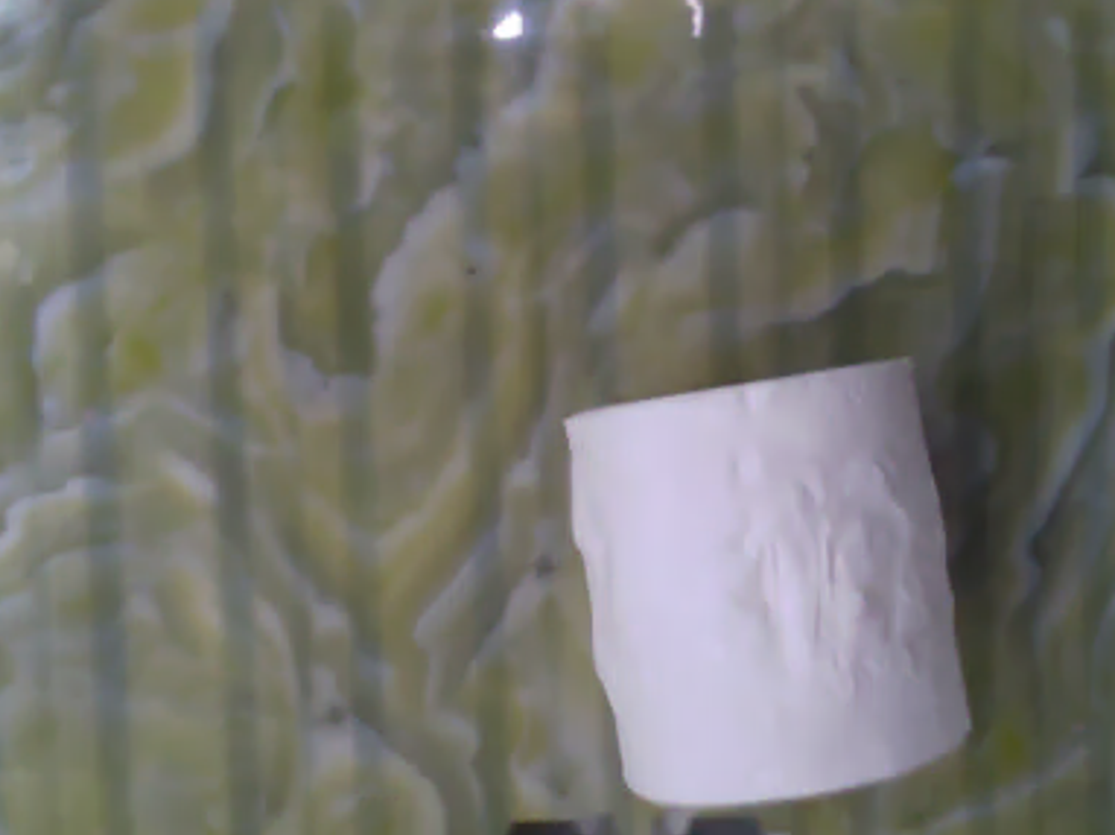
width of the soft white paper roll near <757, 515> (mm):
97
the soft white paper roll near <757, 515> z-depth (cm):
33.9
